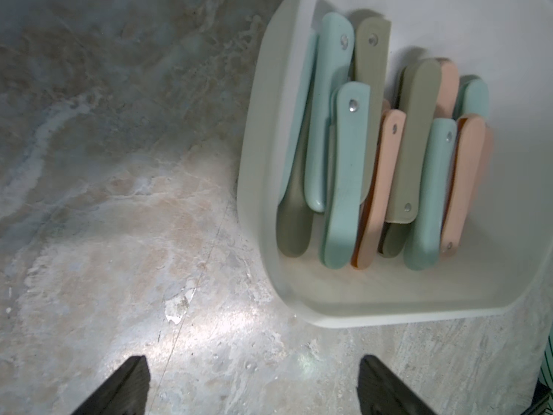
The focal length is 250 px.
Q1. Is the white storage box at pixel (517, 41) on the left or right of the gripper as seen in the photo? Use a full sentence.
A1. The side of the gripper that the white storage box at pixel (517, 41) is on is the right.

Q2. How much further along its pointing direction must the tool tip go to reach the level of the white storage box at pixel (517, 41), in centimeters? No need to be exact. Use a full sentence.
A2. The white storage box at pixel (517, 41) lies ahead of the gripper tips, along the gripper axis, by 13 cm.

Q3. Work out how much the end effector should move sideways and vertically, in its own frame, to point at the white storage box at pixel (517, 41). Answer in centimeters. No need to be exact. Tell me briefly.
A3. Go 17 cm to the right and 11 cm up.

